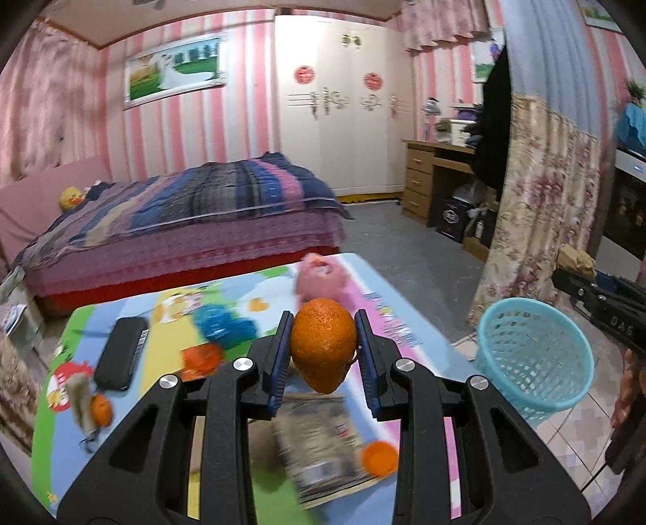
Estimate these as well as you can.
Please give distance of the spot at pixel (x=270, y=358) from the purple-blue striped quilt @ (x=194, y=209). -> 111.0 centimeters
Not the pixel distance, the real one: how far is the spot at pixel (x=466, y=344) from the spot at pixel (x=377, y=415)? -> 107.6 centimeters
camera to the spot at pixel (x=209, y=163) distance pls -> 251.8 centimeters
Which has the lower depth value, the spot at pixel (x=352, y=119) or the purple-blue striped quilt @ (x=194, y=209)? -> The purple-blue striped quilt @ (x=194, y=209)
